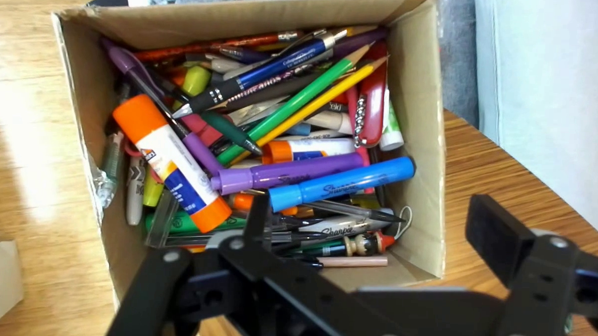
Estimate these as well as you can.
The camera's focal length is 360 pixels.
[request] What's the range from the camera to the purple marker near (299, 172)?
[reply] 27.7 cm, roughly.
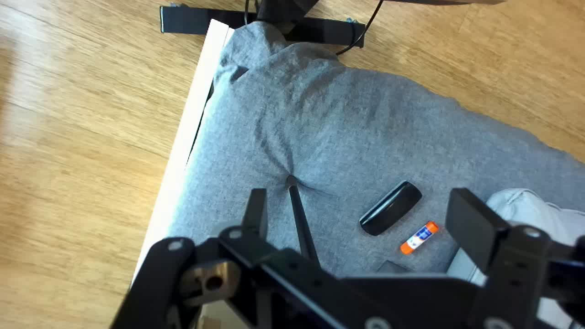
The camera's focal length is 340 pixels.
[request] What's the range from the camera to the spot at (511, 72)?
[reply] 135.6 cm, roughly.
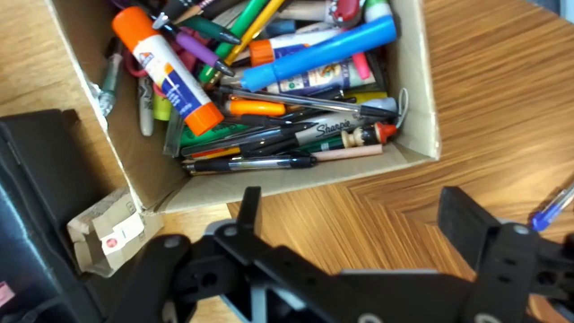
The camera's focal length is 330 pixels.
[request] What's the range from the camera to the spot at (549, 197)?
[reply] 32.3 cm, roughly.
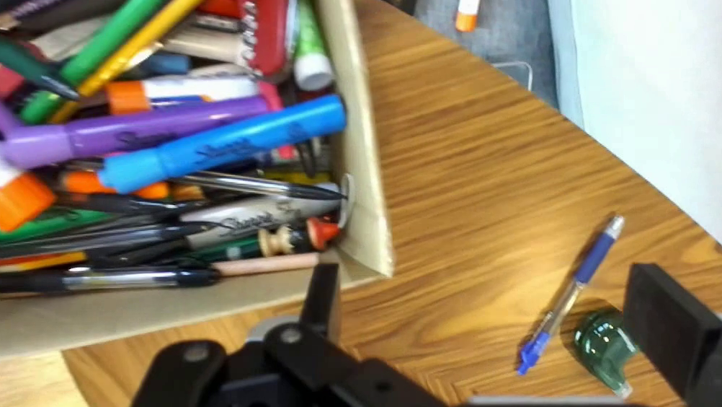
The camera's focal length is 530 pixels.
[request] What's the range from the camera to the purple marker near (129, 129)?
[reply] 25.7 cm, roughly.
